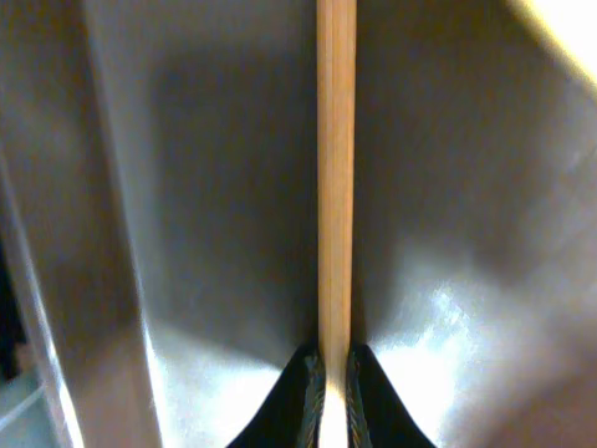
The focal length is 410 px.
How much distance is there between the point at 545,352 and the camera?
9.1 cm

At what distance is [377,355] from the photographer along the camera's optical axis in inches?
3.69

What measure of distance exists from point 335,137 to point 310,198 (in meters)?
0.013

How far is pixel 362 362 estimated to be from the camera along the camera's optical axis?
8.2cm

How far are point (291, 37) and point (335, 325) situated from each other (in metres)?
0.059

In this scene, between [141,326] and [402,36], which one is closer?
[402,36]

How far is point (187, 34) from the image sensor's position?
2.94 inches

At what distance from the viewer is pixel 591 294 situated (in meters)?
0.085

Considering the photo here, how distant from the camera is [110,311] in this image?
0.090m

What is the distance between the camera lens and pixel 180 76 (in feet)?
0.253

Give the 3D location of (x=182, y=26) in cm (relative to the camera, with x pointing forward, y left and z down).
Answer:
(7.4, 2.1, -3.6)

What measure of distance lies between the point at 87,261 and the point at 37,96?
32mm

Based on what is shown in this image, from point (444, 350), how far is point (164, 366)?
6.6cm

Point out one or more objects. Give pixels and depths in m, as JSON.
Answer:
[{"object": "chopstick", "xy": [336, 176], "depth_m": 0.080}]

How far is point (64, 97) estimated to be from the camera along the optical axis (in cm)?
7.7

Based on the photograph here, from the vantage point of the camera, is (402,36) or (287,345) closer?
(402,36)

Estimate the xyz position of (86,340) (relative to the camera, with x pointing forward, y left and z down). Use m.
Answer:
(0.089, 0.045, 0.025)
